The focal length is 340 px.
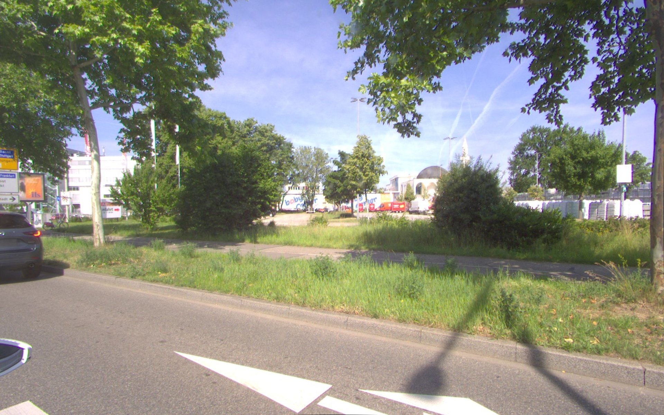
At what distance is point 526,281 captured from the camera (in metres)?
5.89

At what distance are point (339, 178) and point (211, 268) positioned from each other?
31.9 metres

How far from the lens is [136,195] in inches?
915

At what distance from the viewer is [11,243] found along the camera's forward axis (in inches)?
301

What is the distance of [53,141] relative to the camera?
1972cm

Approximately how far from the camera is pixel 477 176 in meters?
12.8

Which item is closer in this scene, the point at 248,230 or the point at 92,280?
the point at 92,280

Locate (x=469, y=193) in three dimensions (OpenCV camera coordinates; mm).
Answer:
(5195, -751, 12824)

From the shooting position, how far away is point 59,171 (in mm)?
22340

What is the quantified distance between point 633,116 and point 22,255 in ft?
45.5

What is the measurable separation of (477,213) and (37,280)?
13483 millimetres

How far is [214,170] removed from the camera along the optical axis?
1845 centimetres

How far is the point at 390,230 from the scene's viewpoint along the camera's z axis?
14.9 m

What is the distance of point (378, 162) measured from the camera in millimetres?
23463

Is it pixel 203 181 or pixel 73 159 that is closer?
pixel 203 181

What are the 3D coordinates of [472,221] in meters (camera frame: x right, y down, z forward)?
(5.44, 0.29, 13.15)

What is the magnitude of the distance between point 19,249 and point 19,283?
0.77 metres

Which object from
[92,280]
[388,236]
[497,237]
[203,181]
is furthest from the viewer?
[203,181]

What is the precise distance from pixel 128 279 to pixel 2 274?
449 centimetres

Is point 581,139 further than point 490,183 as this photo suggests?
Yes

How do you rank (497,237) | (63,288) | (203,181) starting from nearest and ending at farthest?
(63,288) < (497,237) < (203,181)

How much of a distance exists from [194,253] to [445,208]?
921 centimetres

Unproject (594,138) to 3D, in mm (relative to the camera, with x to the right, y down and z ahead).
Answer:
(20679, -5729, 26762)
